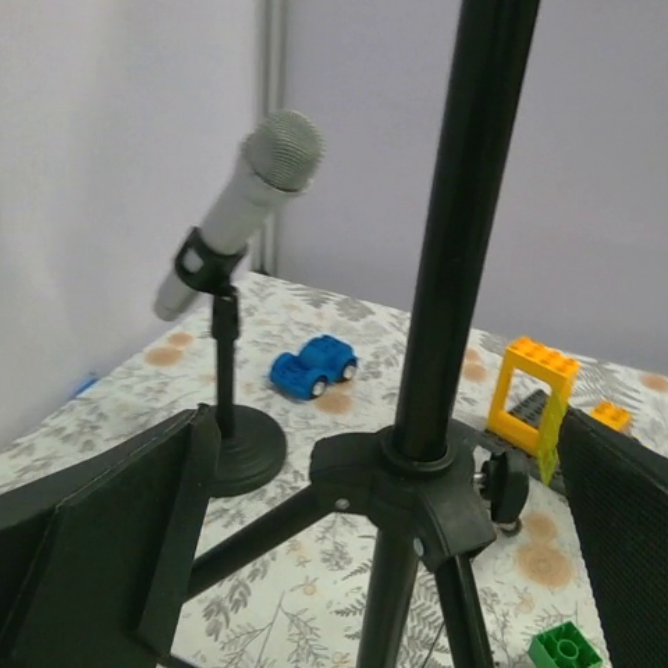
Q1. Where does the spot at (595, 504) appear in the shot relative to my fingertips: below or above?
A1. below

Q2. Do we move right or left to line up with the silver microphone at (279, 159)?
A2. left

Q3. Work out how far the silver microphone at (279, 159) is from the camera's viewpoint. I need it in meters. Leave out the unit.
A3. 0.356

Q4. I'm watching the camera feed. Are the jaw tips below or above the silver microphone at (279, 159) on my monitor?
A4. below

